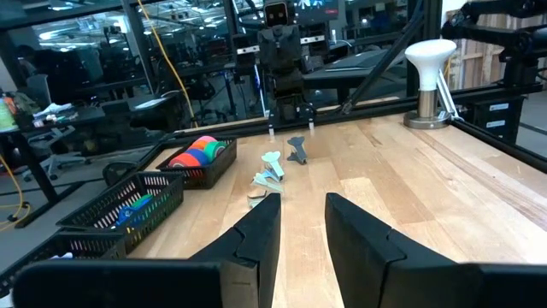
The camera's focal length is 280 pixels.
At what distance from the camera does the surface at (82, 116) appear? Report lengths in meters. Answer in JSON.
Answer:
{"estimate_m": 2.01}
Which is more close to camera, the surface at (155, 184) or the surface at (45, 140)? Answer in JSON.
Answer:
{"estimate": "surface at (155, 184)"}
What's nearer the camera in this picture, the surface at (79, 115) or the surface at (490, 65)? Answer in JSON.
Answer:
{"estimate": "surface at (79, 115)"}
